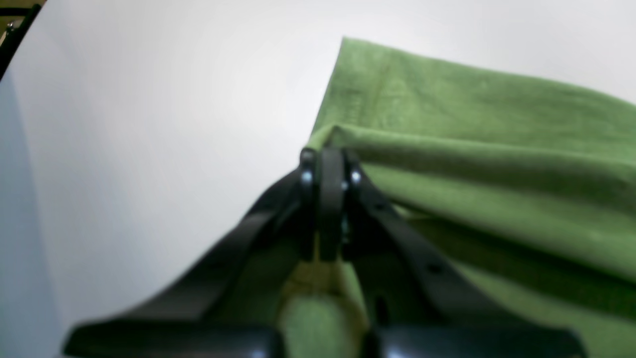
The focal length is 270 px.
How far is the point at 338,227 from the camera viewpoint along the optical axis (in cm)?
10.2

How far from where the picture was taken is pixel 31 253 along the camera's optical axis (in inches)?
5.51

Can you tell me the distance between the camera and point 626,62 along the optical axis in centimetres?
14.9

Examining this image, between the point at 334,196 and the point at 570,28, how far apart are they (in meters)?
0.182

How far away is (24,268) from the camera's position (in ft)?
0.452

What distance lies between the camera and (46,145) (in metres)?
0.158

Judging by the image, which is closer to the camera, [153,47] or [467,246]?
[467,246]

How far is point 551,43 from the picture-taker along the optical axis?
0.509ft

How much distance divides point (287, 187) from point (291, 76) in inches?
3.55

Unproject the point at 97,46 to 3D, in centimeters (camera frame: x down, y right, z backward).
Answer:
(-9.0, -15.1, -17.7)

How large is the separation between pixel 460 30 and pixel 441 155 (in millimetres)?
87

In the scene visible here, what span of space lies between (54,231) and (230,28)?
155 mm

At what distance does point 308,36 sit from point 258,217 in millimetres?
134

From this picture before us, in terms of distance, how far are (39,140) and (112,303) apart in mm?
112

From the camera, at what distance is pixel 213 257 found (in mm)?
63

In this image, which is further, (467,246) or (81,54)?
(81,54)

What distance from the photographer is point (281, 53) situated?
165 mm

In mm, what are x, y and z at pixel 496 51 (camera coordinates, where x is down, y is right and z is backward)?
(-76, 100, -156)

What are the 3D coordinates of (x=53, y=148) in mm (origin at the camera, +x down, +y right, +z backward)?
(-19, -160, -157)

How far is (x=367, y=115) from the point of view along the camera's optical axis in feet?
0.477
